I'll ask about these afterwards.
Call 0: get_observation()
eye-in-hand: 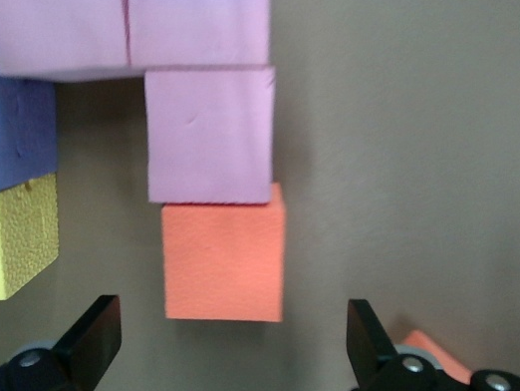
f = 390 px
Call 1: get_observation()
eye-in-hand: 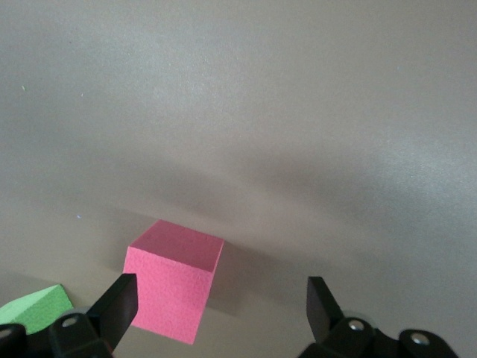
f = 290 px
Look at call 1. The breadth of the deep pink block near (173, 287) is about 6.1 cm.
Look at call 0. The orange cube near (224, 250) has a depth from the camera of 18.8 cm.
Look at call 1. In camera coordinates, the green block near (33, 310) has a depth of 24.0 cm.
